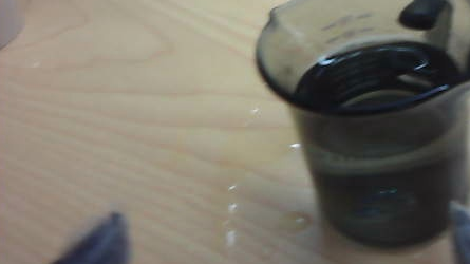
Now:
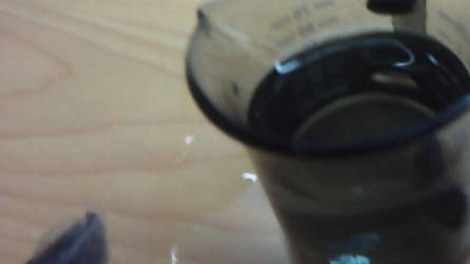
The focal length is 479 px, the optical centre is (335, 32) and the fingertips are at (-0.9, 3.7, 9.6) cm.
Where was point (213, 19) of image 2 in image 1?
[280, 18]
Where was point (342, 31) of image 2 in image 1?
[377, 38]
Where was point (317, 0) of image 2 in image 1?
[360, 12]
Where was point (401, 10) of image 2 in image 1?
[425, 27]
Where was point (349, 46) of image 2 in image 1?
[381, 51]
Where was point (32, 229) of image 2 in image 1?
[135, 161]
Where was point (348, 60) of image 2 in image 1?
[379, 61]
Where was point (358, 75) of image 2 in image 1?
[388, 74]
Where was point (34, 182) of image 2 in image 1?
[139, 127]
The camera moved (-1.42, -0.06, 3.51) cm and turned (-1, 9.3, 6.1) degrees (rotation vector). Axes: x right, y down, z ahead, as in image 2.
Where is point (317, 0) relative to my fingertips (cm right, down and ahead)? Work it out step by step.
Match in image 1: (360, 12)
Lens distortion: small
Corrected for the turn = (360, 12) rotated by (1, -9.3, -6.1) degrees = (279, 5)
Disparity in x = 279 - 317 = -38 px
Pixels from centre = 279 - 335 = -56 px
Depth = (focal length * move right - pixels from centre * move ahead) / disparity = (479 * (-1.42) - (-56) * 3.51) / (-38) = (-680.18 - (-196.56)) / (-38) = -483.62 / (-38) = 12.7 cm
Right of the camera = (x - centre x) * depth / focal length = (317 - 335) * 12.7 / 479 = -0.5 cm
Down from the camera = (y - centre y) * depth / focal length = (0 - 32) * 12.7 / 479 = -0.8 cm
From the fingertips = (right, down, depth) - fingertips = (-0.5, -0.8, 12.7) - (-0.9, 3.7, 9.6) = (0.4, -4.5, 3.1) cm
Between the fingers? no
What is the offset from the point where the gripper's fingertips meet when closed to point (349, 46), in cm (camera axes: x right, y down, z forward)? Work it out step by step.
Match in image 1: (381, 51)
Lens distortion: small
Corrected for the turn = (381, 51) rotated by (1, -9.3, -6.1) degrees = (305, 42)
Disparity in x = 305 - 349 = -44 px
Pixels from centre = 305 - 335 = -30 px
Depth = (focal length * move right - pixels from centre * move ahead) / disparity = (479 * (-1.42) - (-30) * 3.51) / (-44) = (-680.18 - (-105.3)) / (-44) = -574.88 / (-44) = 13.1 cm
Right of the camera = (x - centre x) * depth / focal length = (349 - 335) * 13.1 / 479 = 0.4 cm
Down from the camera = (y - centre y) * depth / focal length = (46 - 32) * 13.1 / 479 = 0.4 cm
From the fingertips = (right, down, depth) - fingertips = (0.4, 0.4, 13.1) - (-0.9, 3.7, 9.6) = (1.3, -3.3, 3.5) cm
Between the fingers? no
